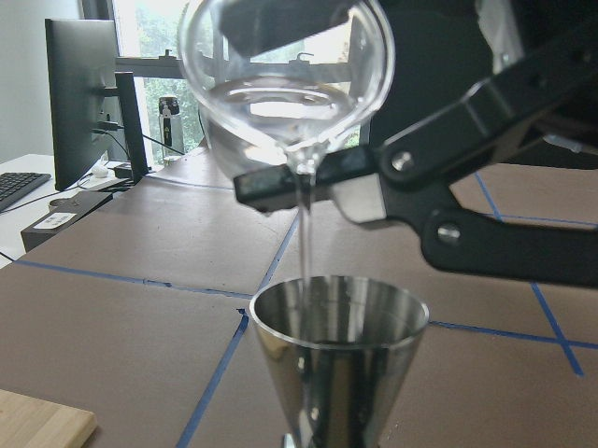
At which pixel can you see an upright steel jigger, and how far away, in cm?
(335, 355), 16.8 cm
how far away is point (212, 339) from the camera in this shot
53.1 cm
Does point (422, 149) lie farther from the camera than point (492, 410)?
nope
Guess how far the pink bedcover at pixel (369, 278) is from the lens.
pink bedcover not found
